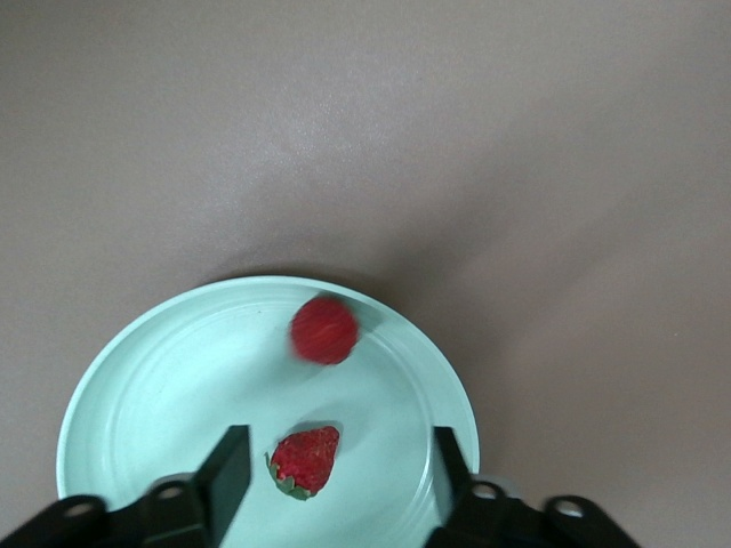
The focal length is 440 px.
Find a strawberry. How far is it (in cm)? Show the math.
Location: (300, 462)
Endpoints: (278, 487), (336, 429)
Span in pixels = sqrt((336 - 278)^2 + (487 - 429)^2) = 82 px
Physical span ≈ 3.9 cm
Depth = focal length * physical span / span in pixels = 440 * 3.9 / 82 = 20.9 cm
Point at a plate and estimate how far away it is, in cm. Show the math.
Location: (203, 364)
Endpoints: (66, 412), (471, 412)
Span in pixels = 471 - 66 = 405 px
Physical span ≈ 18.4 cm
Depth = focal length * physical span / span in pixels = 440 * 18.4 / 405 = 20.0 cm
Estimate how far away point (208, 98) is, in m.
0.205
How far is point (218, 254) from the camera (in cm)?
21.6
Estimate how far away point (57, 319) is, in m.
0.215
